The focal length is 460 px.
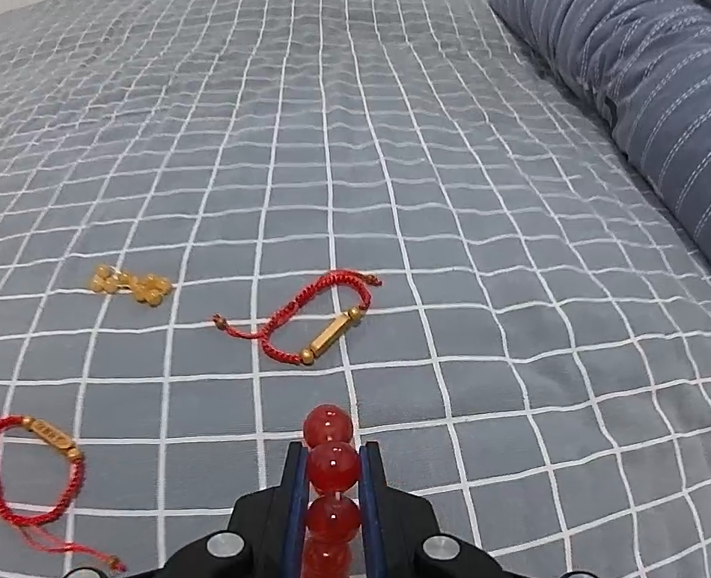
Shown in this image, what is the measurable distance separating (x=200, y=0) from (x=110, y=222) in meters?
0.665

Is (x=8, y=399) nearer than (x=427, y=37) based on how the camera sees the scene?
Yes

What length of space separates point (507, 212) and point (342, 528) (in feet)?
1.047

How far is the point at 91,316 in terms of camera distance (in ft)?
0.825

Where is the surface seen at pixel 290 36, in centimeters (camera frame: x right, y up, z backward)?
(-9.8, 40.6, -65.3)

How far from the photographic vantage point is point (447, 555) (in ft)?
0.221

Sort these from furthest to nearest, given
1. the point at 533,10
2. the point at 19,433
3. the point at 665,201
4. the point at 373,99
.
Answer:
the point at 533,10
the point at 373,99
the point at 665,201
the point at 19,433

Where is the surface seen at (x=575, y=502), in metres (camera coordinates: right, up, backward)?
(0.116, -0.107, -0.201)

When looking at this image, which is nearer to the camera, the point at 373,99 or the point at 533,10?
the point at 373,99

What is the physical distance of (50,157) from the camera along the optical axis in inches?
15.40

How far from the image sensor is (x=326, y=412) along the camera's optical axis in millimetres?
121

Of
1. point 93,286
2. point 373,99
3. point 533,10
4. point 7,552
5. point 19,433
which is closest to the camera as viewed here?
point 7,552

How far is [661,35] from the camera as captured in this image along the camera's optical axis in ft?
1.249

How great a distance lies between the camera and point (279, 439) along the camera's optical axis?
8.38 inches

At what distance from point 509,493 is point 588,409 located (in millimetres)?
77

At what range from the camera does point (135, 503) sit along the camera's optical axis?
7.08 inches

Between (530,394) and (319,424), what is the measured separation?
169mm

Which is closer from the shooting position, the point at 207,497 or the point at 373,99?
the point at 207,497

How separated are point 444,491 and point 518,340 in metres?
0.109

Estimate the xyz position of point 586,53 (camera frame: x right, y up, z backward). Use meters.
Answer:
(0.320, 0.337, -0.525)

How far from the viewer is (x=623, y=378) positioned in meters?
0.251

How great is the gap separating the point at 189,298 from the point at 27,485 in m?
0.147

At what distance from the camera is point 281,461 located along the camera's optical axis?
20.5 centimetres
